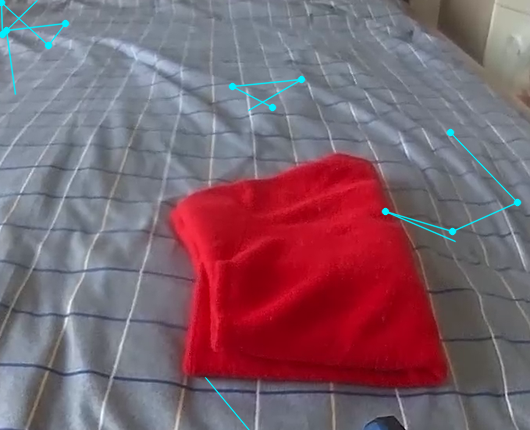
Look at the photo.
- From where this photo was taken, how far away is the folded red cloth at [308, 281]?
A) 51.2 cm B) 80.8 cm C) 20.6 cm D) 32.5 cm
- D)
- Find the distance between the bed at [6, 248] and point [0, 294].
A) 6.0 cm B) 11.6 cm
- A)
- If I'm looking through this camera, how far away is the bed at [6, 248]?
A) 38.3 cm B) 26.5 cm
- A)
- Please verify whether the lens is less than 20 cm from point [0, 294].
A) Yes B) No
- B)
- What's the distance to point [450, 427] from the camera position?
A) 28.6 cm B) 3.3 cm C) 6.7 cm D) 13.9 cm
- A)
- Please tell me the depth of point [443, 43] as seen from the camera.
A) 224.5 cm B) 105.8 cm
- B)
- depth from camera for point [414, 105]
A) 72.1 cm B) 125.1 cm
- A)
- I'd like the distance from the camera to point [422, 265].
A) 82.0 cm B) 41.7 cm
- B)
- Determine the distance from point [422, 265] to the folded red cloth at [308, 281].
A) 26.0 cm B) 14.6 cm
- B)
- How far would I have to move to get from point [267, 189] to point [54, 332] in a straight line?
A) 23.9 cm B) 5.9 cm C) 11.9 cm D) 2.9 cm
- A)
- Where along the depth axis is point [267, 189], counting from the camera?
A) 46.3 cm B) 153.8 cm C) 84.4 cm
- A)
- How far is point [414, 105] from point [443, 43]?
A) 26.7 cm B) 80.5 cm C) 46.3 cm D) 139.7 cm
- C)
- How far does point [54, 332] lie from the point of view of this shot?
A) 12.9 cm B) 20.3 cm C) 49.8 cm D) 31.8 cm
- D)
